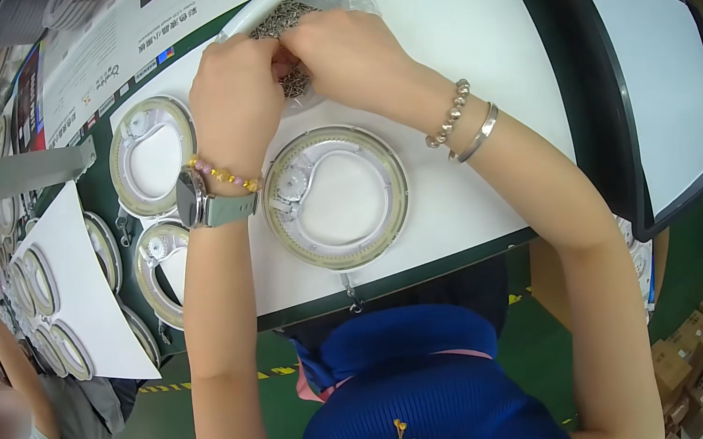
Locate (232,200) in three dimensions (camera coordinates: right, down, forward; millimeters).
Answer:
(-74, -13, 169)

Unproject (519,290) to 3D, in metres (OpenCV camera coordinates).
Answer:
(0.746, 0.300, 1.093)

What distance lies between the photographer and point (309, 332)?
44.2 centimetres

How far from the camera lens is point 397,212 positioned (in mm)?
253

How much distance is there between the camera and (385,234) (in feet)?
0.841

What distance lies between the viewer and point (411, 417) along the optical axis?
0.178 meters

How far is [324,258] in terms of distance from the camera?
26.3 centimetres

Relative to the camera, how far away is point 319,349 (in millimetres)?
416

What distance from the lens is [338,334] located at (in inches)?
15.80

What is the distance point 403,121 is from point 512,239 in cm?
19.6

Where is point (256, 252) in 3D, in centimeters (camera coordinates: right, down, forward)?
(-10.1, 3.4, 29.4)

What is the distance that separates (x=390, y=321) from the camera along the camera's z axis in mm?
364

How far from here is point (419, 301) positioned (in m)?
0.377
